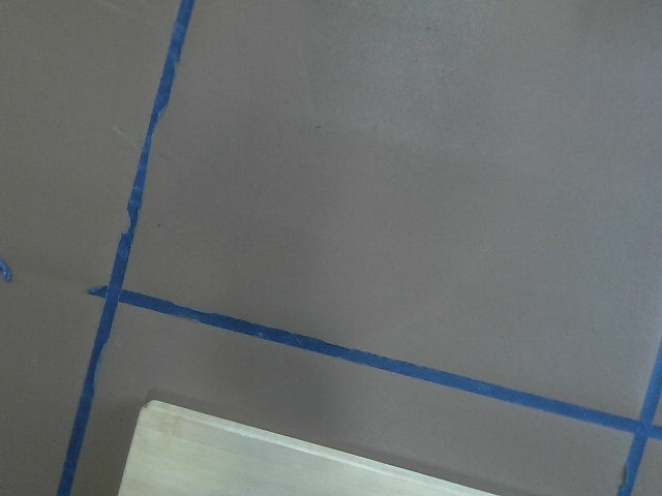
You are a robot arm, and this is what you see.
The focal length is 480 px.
> camera to point <331, 119> distance pls
Roughly is fine.
~35cm
> Looking at this photo, what's the depth of point <571, 266>? Roughly is fine.
~35cm
> From this vantage point, how far off is point <521, 292>? Roughly is fine.
~35cm
> What's the z-distance of point <184, 260> from the camera? Roughly is fine.
~36cm
> dist point <108, 272> to point <615, 110>? Roughly is fine.
~39cm
> What depth does the camera see point <615, 110> at? Roughly is fine.
~35cm
> How far from the camera would you say point <108, 272> is? Roughly is fine.
~36cm
